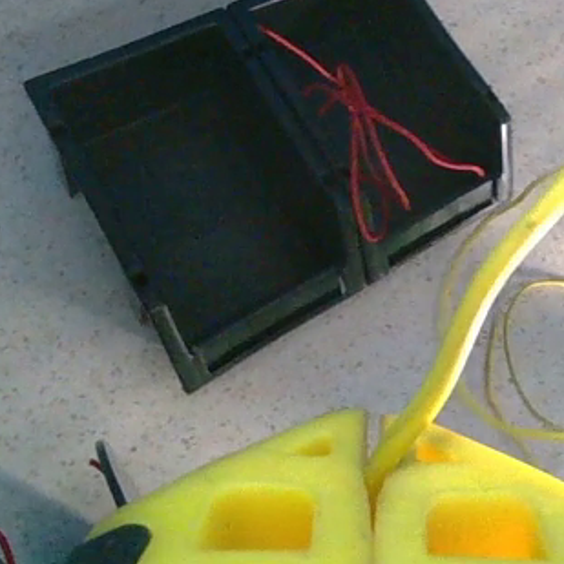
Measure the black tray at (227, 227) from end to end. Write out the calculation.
True size ≈ 18.0 cm
Opposite edges: (124, 48), (286, 329)
Apparent size = sqrt((286 - 124)^2 + (329 - 48)^2) = 324 px
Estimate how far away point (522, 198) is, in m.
0.510
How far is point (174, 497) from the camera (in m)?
0.069
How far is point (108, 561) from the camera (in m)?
0.060
